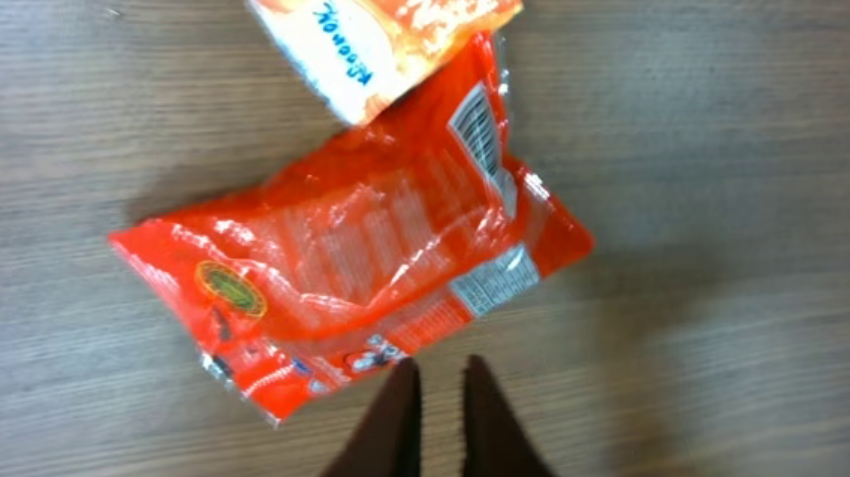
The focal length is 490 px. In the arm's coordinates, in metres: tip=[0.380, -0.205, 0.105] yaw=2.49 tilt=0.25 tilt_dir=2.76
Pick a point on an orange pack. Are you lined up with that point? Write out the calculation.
Orange pack: at (325, 269)
Where the gripper would land: (388, 227)
Gap right in the picture ~ -0.021 m
Gap up in the picture ~ -0.015 m
Picture right, in the arm's axes = (cos(yaw), sin(yaw)) = (cos(2.49), sin(2.49)) = (-0.795, 0.606)
Picture up, in the arm's axes = (-sin(yaw), cos(yaw)) = (-0.606, -0.795)
Move = gap right * picture right + gap up * picture up = -0.021 * (-0.795, 0.606) + (-0.015) * (-0.606, -0.795) = (0.026, -0.001) m
Goal = tip + move = (0.380, -0.205) + (0.026, -0.001) = (0.406, -0.206) m
Distance to move = sqrt(0.026**2 + (-0.001)**2) = 0.026 m
Lined up (within 0.02 m)? 0.026 >= 0.02, so no
